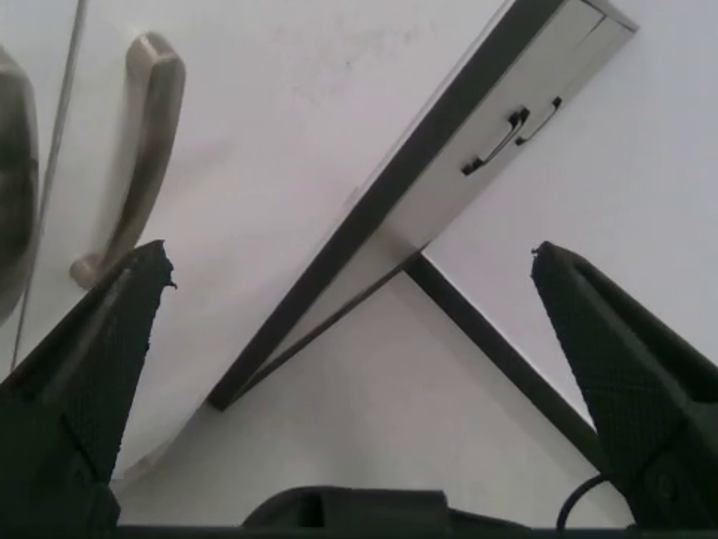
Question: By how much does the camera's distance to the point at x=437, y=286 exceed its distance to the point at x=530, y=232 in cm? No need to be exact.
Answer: 16 centimetres

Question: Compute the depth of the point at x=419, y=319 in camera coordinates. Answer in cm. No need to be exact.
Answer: 115 centimetres

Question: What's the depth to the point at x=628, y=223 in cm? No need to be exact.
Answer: 93 centimetres

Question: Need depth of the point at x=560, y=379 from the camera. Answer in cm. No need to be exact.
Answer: 111 centimetres

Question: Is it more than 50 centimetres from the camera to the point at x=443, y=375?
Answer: yep

